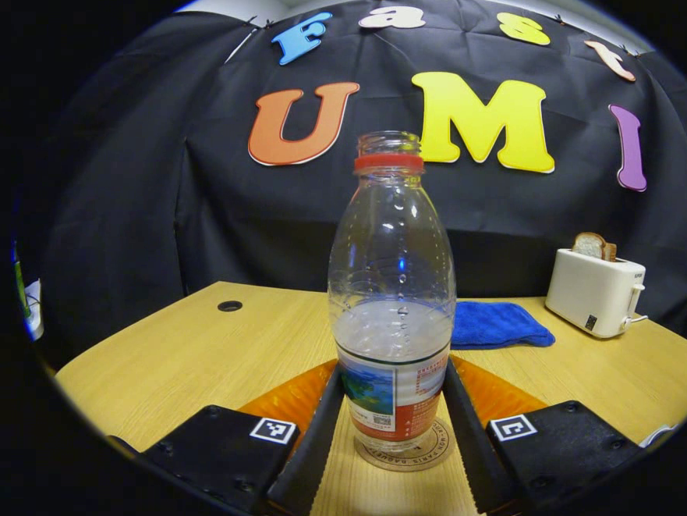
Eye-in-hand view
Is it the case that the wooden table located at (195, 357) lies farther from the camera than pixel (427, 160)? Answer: no
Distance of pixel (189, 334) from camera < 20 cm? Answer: no
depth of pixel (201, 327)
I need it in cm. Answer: 36.3 cm
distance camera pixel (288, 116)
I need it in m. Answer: 0.538 m
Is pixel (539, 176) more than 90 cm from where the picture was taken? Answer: no
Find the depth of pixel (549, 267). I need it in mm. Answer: 414 mm
